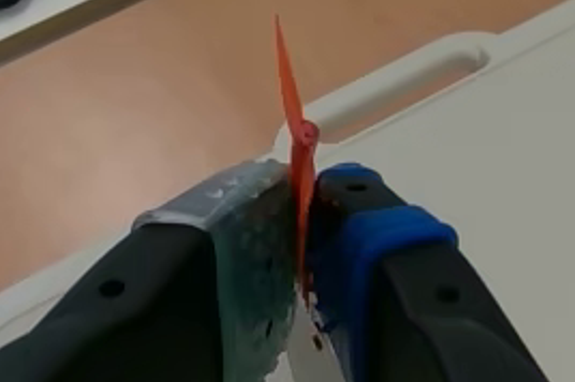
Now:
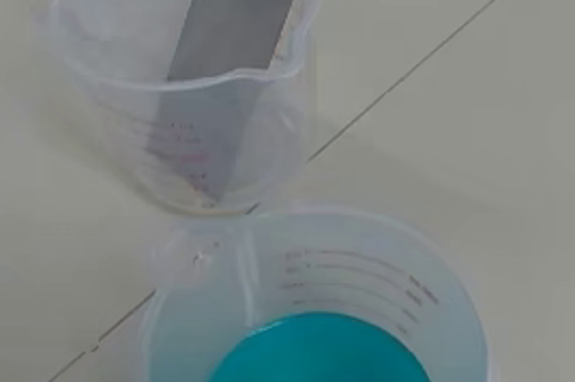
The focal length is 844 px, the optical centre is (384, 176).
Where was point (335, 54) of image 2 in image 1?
out of view
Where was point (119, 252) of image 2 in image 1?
out of view
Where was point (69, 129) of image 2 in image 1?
out of view
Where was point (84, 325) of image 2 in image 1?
out of view
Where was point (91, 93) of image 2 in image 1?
out of view
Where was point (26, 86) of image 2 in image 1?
out of view
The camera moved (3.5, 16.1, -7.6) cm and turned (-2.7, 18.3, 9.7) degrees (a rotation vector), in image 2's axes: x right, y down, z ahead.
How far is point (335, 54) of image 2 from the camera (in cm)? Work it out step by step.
Same point in image 1: out of view, so can't triangulate
Depth by eye ~ 39.7 cm
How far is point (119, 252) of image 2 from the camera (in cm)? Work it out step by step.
Same point in image 1: out of view, so can't triangulate
Depth by eye ~ 33.4 cm
